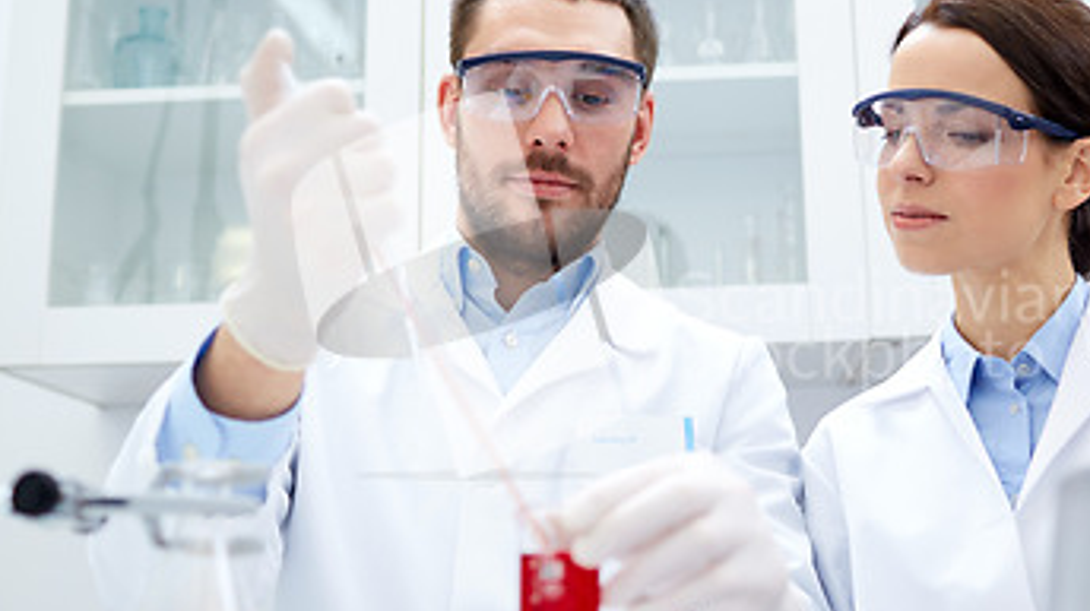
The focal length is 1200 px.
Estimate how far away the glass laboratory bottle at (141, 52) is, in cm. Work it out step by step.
Edges: (145, 6), (145, 88)
Real size ≈ 15.8 cm
Size in pixels = 88 - 6 = 82 px
Depth = focal length × real size / size in pixels = 1200 × 15.8 / 82 = 231.2 cm
